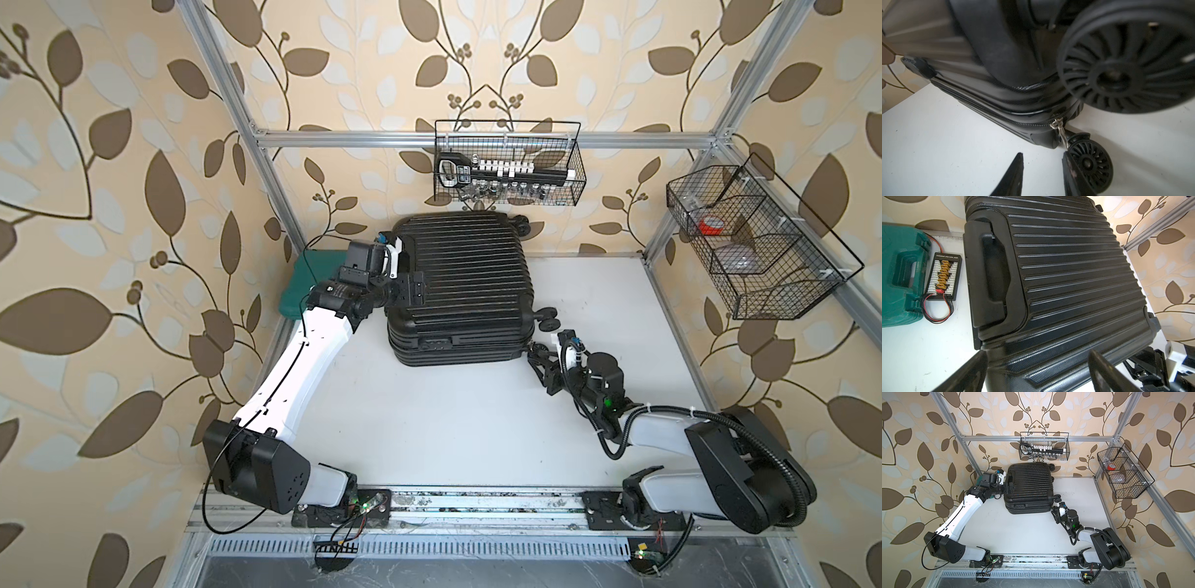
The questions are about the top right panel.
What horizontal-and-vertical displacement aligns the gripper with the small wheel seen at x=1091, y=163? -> Right: 6.1 centimeters, then down: 3.6 centimeters
